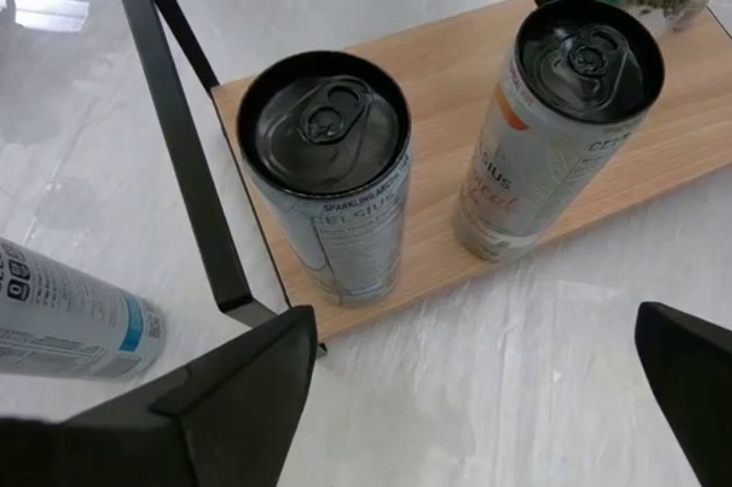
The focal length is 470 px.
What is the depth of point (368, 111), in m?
0.152
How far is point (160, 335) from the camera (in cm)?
29.9
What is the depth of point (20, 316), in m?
0.190
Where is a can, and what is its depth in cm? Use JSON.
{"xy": [578, 90], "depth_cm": 16.2}
